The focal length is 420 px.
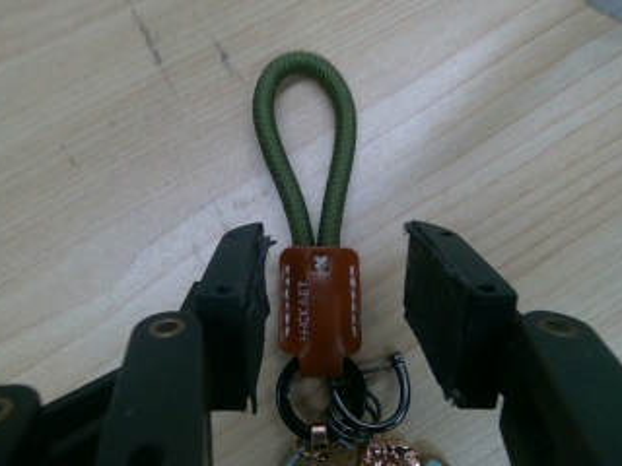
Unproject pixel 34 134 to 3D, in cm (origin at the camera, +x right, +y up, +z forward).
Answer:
(-9.5, 3.4, 13.9)

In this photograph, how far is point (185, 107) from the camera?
14.2 centimetres

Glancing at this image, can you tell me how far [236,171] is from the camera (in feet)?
0.460

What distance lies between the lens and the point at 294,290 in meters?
0.128

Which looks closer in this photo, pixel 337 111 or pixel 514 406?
pixel 514 406

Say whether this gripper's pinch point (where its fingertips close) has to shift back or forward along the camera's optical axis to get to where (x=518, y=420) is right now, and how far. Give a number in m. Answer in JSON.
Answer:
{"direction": "back", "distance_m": 0.044}

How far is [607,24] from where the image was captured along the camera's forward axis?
0.485 ft

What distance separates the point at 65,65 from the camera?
0.142 metres

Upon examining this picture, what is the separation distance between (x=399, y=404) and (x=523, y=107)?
0.347ft

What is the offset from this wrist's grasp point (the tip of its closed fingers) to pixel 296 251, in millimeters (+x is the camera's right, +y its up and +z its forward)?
(-9, 2, 15)

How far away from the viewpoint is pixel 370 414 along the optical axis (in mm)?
135

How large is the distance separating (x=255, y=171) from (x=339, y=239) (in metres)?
0.036

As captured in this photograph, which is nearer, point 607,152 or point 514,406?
point 514,406

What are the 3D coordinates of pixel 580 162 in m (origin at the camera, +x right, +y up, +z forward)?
(0.090, 0.024, 0.143)

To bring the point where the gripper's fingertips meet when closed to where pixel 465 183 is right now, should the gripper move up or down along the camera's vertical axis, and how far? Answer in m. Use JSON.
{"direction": "up", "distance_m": 0.024}

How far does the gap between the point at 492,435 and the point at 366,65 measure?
0.420 feet

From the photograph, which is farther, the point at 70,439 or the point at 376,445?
the point at 376,445

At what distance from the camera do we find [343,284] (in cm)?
12.8

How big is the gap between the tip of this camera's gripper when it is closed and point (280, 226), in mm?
31

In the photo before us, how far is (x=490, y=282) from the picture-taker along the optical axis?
0.248ft

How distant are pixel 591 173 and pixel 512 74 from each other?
0.042 meters

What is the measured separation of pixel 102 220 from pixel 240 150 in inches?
2.03

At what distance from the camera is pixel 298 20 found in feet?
0.477

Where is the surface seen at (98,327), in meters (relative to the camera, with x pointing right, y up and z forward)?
(-0.070, -0.031, 0.135)

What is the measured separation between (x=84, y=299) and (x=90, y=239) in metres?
0.020
